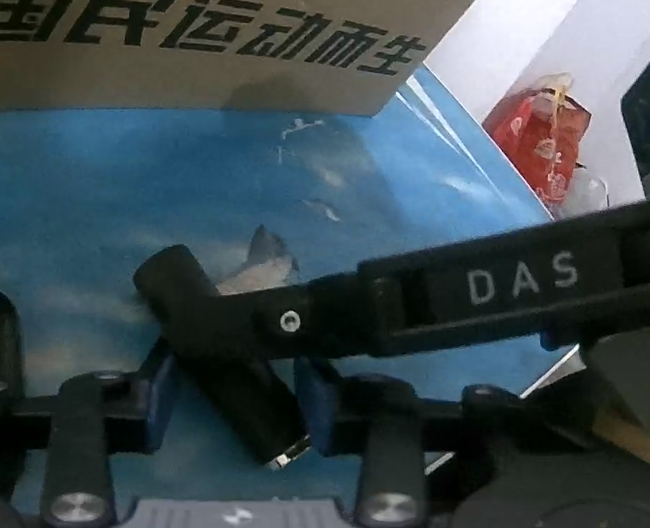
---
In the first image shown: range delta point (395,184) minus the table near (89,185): 116 mm
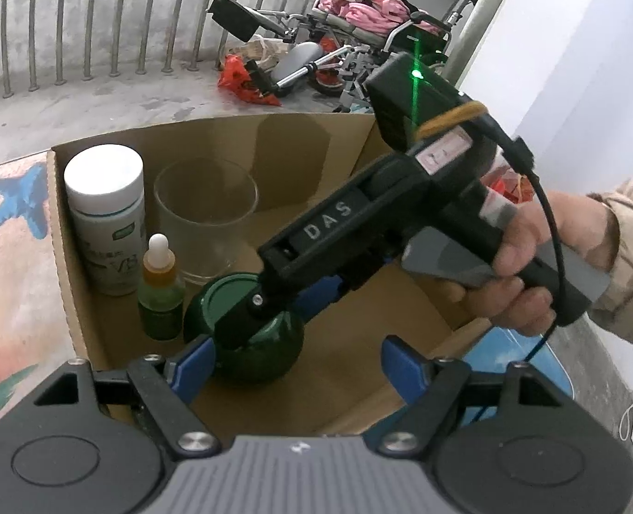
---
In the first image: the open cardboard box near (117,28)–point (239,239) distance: 101 mm
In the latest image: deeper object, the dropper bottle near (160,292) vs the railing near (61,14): The railing
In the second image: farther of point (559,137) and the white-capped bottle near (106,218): Point (559,137)
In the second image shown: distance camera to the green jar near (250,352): 176 mm
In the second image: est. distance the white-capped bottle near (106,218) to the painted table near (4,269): 156 mm
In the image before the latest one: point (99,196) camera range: 192 mm
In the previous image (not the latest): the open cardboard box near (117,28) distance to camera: 182 mm
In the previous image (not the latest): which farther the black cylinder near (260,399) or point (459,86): Point (459,86)
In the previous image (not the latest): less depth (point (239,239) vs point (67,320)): Point (67,320)
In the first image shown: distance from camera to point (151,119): 231 mm
